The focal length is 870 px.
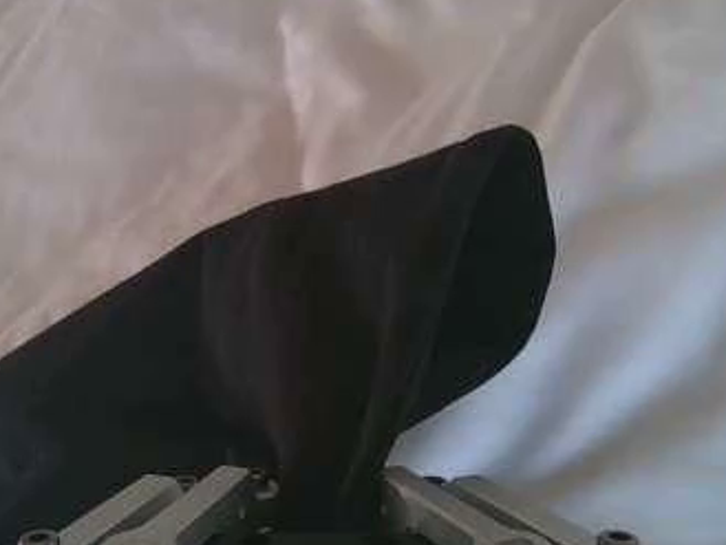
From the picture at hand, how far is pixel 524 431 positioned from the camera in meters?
0.24

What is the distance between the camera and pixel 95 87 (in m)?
0.52

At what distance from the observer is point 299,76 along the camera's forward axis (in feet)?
1.39

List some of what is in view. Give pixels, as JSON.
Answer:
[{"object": "cloth", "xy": [310, 345]}]

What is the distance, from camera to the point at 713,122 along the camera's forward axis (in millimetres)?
266

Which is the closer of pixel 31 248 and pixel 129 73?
pixel 31 248

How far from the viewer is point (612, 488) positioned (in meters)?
0.23

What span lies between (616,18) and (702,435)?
6.23 inches

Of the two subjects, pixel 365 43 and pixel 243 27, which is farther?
pixel 243 27

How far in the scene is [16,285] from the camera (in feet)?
1.48

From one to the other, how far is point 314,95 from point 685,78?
17.6 cm

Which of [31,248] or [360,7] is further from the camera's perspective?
[31,248]

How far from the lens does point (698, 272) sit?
0.794 ft

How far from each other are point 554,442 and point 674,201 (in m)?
0.08

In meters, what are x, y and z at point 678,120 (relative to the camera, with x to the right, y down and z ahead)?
(0.094, -0.046, 0.273)

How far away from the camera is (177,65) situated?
0.49 m

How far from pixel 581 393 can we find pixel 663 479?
0.03 metres

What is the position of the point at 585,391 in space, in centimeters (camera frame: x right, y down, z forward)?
(5.9, 3.2, 24.1)
